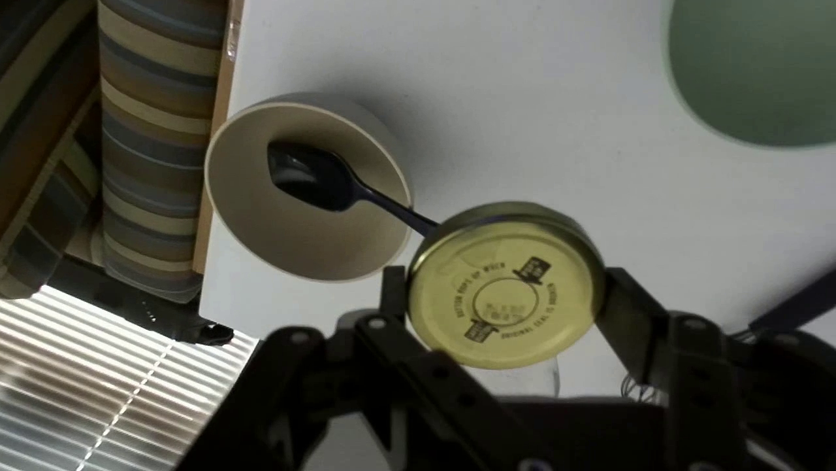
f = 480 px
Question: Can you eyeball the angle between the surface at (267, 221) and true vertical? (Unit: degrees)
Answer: 24 degrees.

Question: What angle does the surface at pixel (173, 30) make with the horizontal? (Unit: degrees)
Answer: 15 degrees.

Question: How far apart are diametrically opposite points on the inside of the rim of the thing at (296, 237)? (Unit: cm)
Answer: 13.7 centimetres.

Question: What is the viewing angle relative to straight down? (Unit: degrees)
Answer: 38 degrees.

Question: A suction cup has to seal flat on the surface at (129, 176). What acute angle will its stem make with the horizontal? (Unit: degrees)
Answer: 82 degrees.

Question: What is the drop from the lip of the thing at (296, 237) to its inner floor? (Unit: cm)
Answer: 5.9 centimetres.

